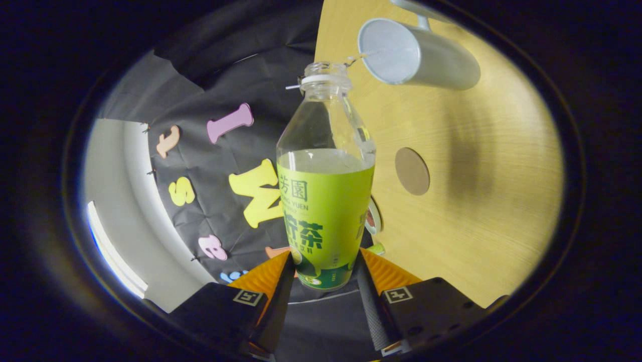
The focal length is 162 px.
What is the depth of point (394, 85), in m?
0.23
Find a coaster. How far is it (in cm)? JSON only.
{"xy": [412, 171], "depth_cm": 30.8}
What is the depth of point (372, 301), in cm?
6.3
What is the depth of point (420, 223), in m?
0.34
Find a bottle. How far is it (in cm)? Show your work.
Pixel: (325, 201)
Endpoints: (278, 176), (373, 176)
Span in the image = 373 - 278 = 95 px
Actual span ≈ 5.3 cm
Depth = focal length * actual span / span in the image = 162 * 5.3 / 95 = 9.0 cm
